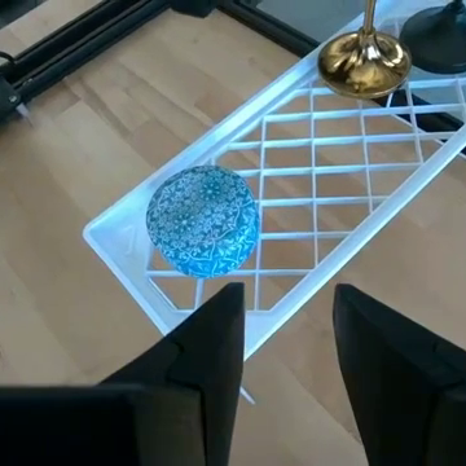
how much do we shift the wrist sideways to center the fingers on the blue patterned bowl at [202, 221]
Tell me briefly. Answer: That's 3.9 centimetres left.
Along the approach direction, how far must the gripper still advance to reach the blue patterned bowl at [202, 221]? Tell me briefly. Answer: That'd be 12.0 centimetres.
